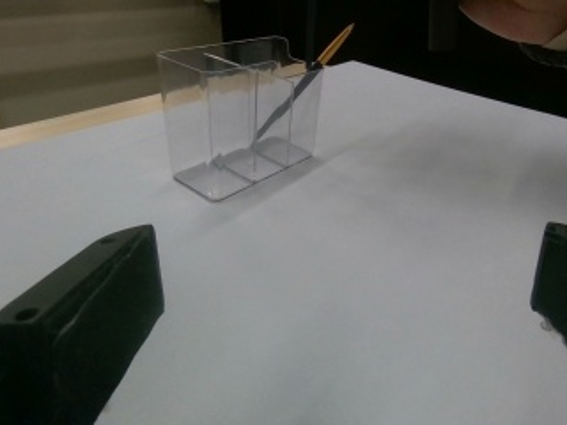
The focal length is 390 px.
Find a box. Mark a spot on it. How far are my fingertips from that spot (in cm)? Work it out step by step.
Where the fingertips would meet: pixel (341, 237), depth ≈ 11.4 cm
Box: pixel (243, 115), depth ≈ 28.2 cm
Forward = object depth − fingertip depth = 28.2 − 11.4 = 16.8 cm
Right of the fingertips ≈ -5.7 cm
Down from the fingertips ≈ -7.8 cm
Total distance = √(forward² + right² + down²) = √(16.8² + (-5.7)² + (-7.8)²) = 19.4 cm
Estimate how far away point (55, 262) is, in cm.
23.3
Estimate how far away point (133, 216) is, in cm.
27.7
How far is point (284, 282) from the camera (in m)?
0.238
